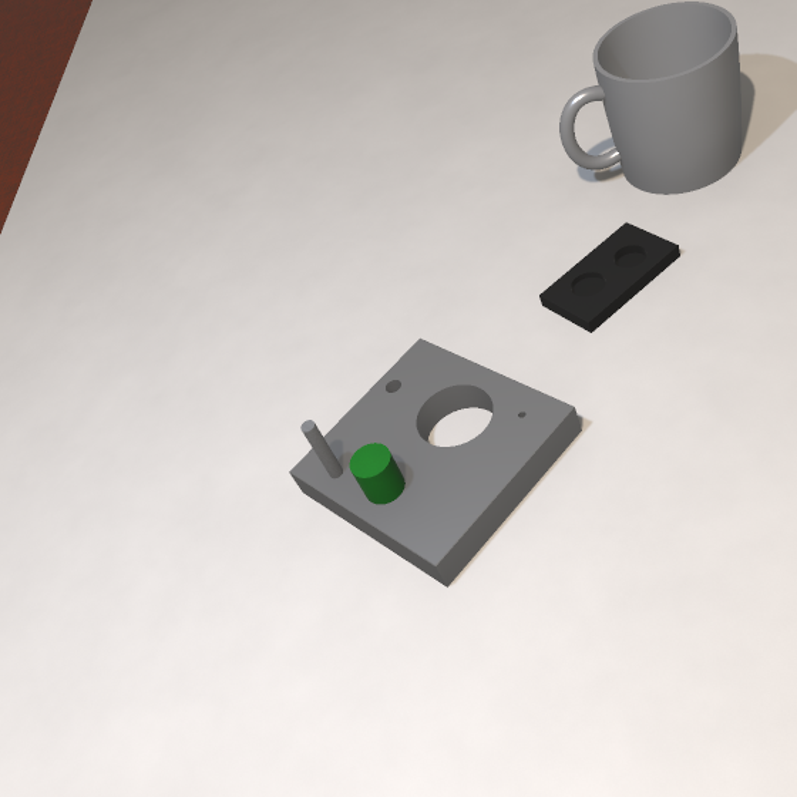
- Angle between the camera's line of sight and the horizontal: 44°
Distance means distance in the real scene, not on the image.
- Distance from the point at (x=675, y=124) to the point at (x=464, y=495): 29 cm
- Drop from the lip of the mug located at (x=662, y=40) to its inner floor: 9 cm
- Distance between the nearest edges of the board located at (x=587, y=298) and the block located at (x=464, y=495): 7 cm
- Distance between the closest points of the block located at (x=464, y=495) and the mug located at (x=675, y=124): 17 cm
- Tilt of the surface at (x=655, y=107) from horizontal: 89°
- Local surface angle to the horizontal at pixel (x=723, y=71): 89°
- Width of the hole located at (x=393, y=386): 1 cm
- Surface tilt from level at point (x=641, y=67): 88°
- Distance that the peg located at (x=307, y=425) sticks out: 4 cm
